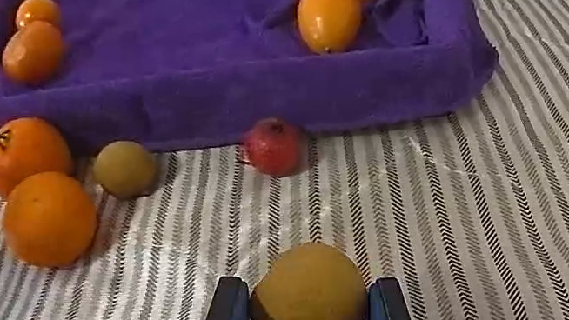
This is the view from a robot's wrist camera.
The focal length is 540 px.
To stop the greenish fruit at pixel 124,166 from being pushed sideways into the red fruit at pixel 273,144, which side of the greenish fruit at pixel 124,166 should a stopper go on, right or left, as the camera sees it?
Right.
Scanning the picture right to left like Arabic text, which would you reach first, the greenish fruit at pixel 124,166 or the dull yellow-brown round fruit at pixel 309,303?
The dull yellow-brown round fruit.
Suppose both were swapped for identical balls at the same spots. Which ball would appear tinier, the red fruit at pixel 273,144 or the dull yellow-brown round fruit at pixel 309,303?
The red fruit.
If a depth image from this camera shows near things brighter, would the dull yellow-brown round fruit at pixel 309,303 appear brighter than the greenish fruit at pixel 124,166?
Yes.
